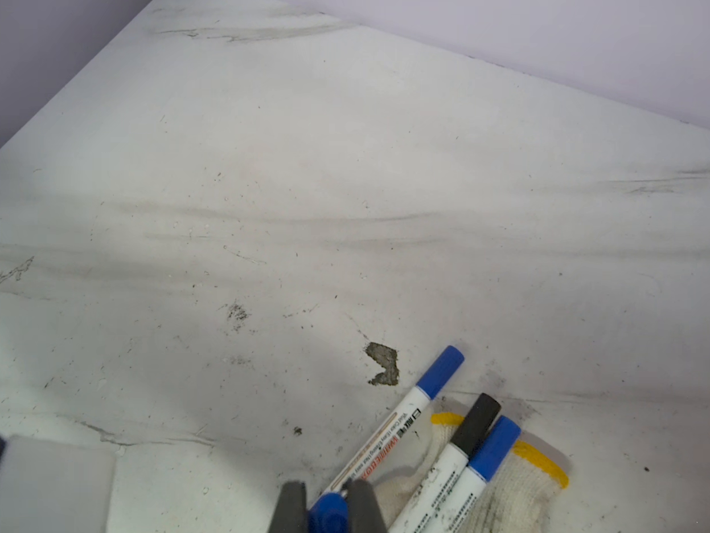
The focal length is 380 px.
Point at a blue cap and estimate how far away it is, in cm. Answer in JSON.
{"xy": [444, 366], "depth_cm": 24.7}
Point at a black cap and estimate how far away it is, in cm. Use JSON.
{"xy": [471, 432], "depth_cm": 22.0}
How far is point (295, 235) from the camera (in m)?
0.325
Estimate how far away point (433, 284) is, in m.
0.282
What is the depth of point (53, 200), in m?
0.409
